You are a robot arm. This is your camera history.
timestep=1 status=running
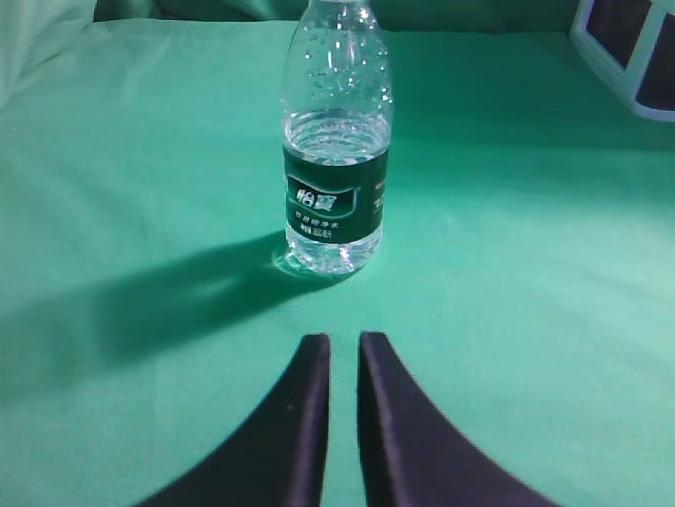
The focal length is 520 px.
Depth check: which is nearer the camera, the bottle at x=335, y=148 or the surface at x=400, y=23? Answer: Between the bottle at x=335, y=148 and the surface at x=400, y=23, the one more in the foreground is the bottle at x=335, y=148.
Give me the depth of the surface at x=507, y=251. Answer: The surface at x=507, y=251 lies at roughly 34.1cm from the camera.
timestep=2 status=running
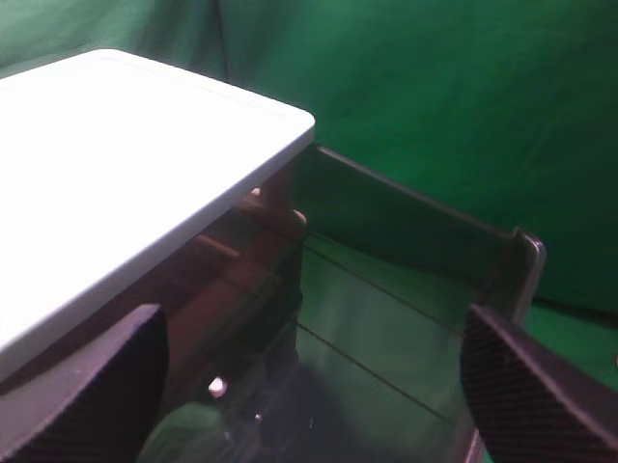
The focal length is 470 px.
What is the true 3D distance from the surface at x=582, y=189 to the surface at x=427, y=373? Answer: The estimated distance from the surface at x=427, y=373 to the surface at x=582, y=189 is 25.5cm.
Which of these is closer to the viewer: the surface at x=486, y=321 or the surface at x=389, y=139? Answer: Comparing how far the surface at x=486, y=321 and the surface at x=389, y=139 are from the camera, the nearer is the surface at x=486, y=321.
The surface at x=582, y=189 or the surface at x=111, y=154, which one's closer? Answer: In this photo, of the surface at x=111, y=154 and the surface at x=582, y=189, the one closer to the camera is the surface at x=111, y=154.
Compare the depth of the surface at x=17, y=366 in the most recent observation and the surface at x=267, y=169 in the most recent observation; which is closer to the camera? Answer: In the comparison between the surface at x=17, y=366 in the most recent observation and the surface at x=267, y=169 in the most recent observation, the closer to the camera is the surface at x=17, y=366 in the most recent observation.
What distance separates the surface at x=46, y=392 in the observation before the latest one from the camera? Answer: The surface at x=46, y=392 in the observation before the latest one lies at roughly 25.5cm from the camera.
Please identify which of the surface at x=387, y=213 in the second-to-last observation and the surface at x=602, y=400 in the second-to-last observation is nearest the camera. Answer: Between the surface at x=387, y=213 in the second-to-last observation and the surface at x=602, y=400 in the second-to-last observation, the lens is nearest to the surface at x=602, y=400 in the second-to-last observation.
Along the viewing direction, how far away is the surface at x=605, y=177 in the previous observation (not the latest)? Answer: Seen from the camera, the surface at x=605, y=177 in the previous observation (not the latest) lies at a depth of 41.2cm.
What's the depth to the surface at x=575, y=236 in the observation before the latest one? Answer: The z-distance from the camera to the surface at x=575, y=236 in the observation before the latest one is 35.6cm.
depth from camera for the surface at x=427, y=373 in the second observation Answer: Looking through the camera, the surface at x=427, y=373 in the second observation is about 51.4cm away.
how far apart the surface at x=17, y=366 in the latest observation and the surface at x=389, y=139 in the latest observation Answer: The real-world distance between the surface at x=17, y=366 in the latest observation and the surface at x=389, y=139 in the latest observation is approximately 46.8cm.
